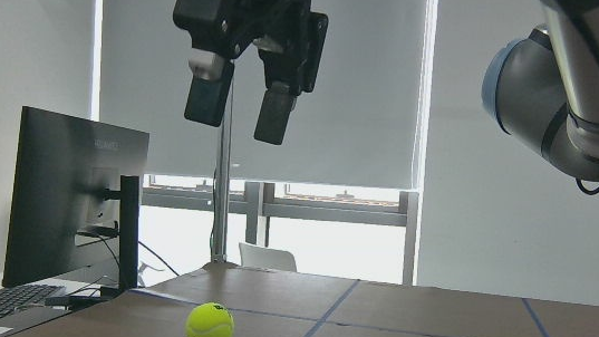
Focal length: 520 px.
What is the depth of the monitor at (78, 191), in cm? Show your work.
True size ≈ 31.5 cm
Opposite edges: (70, 272), (87, 120)
Size in the image = √((87 − 70)² + (272 − 120)²) = 153 px
Depth = focal length × true size / size in the image = 520 × 31.5 / 153 = 107.1 cm
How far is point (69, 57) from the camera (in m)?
2.647
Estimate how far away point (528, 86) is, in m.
0.538
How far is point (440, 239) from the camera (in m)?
2.561
